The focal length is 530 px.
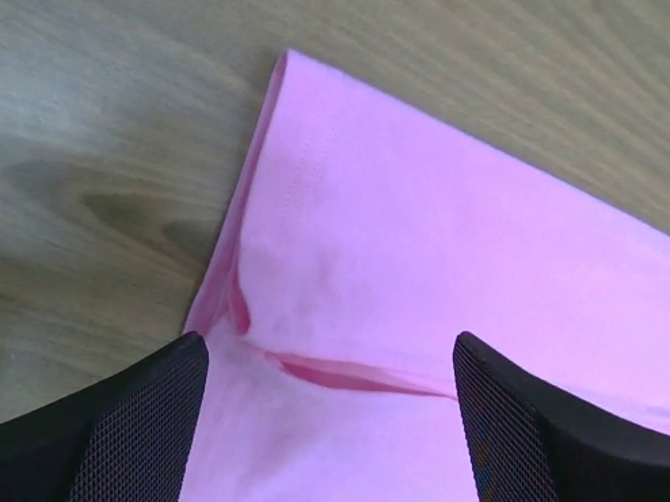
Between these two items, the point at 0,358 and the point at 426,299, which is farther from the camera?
the point at 426,299

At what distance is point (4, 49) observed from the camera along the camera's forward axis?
0.167 meters

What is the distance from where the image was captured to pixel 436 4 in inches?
8.57

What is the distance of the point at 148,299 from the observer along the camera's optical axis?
19.3 cm

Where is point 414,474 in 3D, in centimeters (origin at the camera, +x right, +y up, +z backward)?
(3.8, -10.6, -24.6)

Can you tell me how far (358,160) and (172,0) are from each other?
0.086 meters

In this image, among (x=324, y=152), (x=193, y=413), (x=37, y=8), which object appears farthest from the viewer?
(x=324, y=152)

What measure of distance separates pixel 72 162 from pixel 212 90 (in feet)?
0.173

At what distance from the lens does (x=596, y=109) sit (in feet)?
0.844

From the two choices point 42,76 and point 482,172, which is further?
point 482,172

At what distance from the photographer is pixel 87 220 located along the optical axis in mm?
182

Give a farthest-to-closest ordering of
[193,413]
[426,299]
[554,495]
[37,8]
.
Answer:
[426,299], [37,8], [193,413], [554,495]

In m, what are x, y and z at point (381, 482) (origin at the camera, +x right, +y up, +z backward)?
(0.022, -0.107, -0.239)

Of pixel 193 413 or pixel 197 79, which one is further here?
pixel 197 79

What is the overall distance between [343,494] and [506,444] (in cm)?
15.5

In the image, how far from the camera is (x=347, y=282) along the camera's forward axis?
0.220 m

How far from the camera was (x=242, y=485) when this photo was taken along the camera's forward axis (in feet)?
0.697

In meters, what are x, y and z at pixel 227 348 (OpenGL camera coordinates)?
(-0.041, -0.037, -0.204)

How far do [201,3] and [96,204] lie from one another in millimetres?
77

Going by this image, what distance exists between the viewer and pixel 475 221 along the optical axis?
0.239 meters

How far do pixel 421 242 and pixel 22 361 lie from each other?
15.8 cm

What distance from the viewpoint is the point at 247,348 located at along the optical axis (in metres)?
0.207

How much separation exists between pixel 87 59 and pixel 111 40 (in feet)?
0.033
